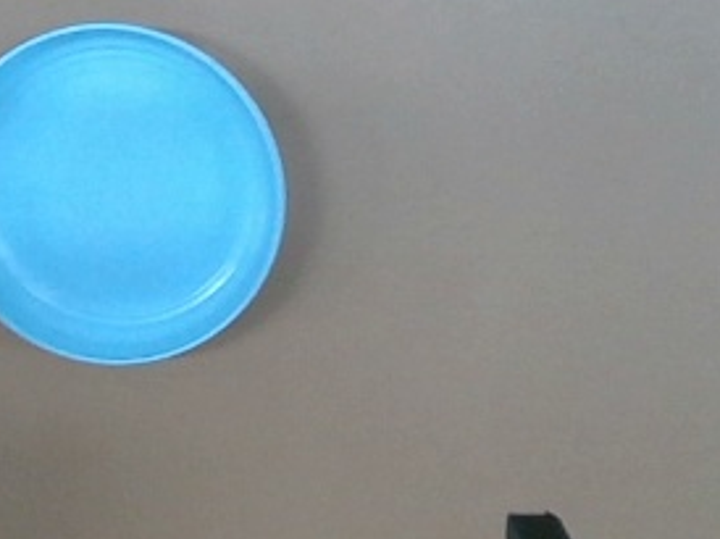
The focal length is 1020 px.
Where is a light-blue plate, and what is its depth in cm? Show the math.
Location: (106, 174)
Edge pixels: (111, 24), (111, 361)
Apparent size = 361 - 24 = 337 px
Real size ~ 19.6 cm
Depth = focal length * real size / apparent size = 1020 * 19.6 / 337 = 59.3 cm
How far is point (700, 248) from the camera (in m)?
0.58
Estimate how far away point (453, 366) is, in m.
0.61
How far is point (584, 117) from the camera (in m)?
0.57
